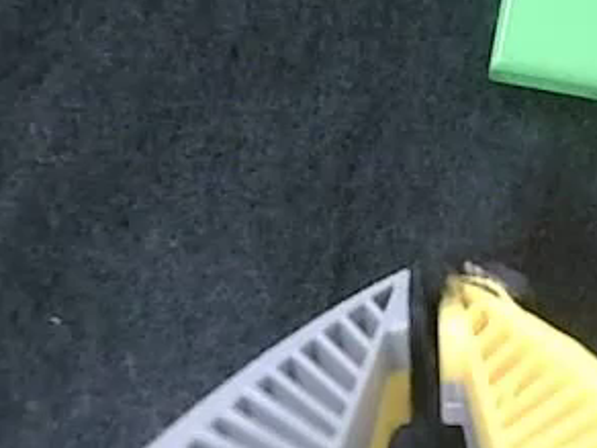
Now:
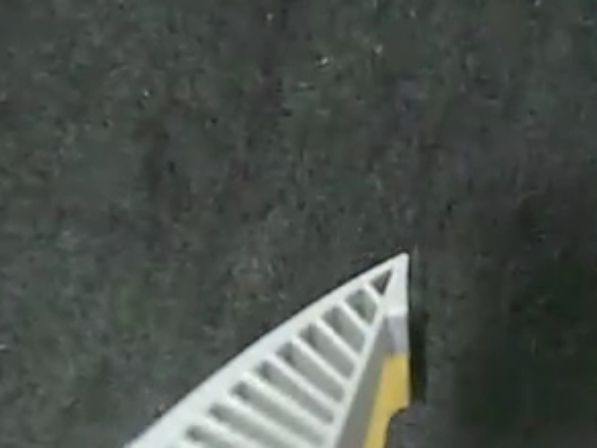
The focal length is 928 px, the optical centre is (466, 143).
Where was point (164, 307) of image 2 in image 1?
out of view
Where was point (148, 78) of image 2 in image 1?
out of view
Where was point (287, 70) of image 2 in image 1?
out of view
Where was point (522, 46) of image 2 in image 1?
out of view
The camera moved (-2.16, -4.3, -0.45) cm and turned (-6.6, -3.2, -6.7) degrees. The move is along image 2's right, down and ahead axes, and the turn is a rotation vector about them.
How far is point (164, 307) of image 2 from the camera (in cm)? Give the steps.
In image 1: out of view, so can't triangulate
Depth ≈ 14.5 cm
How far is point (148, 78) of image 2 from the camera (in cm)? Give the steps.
In image 1: out of view, so can't triangulate
Depth ≈ 14.6 cm
